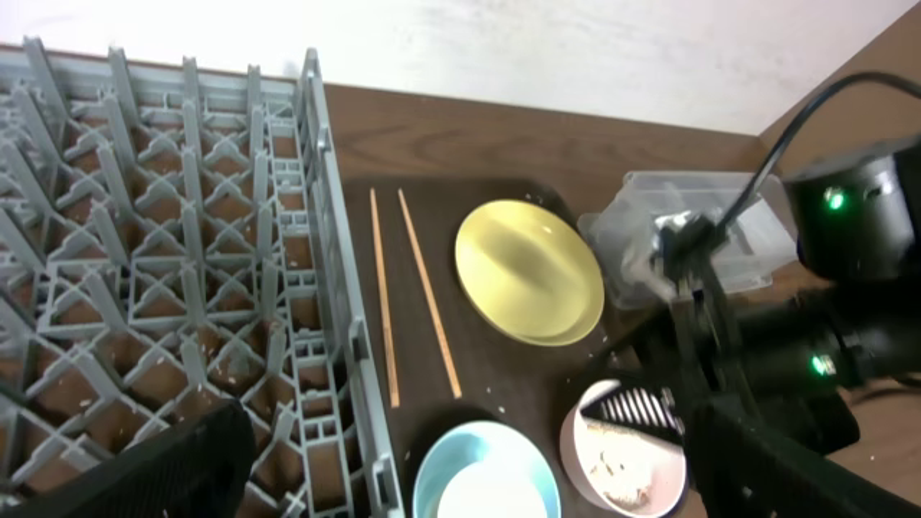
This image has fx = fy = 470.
Question: How far from the camera would you say the white bowl at pixel (577,474) is?
Answer: approx. 16.1 in

Question: How wide does the yellow plate at pixel (528,272) measure?
Answer: approx. 7.3 in

Question: Depth to the dish rack at pixel (180,295), please.
Answer: approx. 14.9 in

